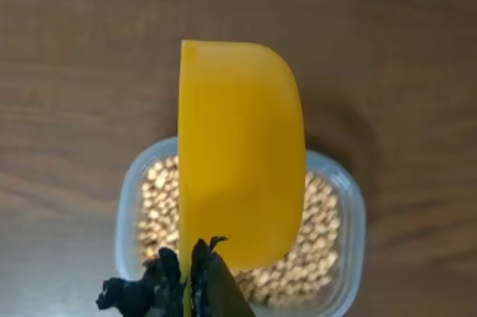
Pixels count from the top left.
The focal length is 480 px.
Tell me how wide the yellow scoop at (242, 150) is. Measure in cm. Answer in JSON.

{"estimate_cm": 3.0}

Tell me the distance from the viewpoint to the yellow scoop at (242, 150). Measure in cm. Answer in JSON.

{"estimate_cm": 10.8}

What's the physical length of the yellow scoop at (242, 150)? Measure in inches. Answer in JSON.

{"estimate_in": 2.2}

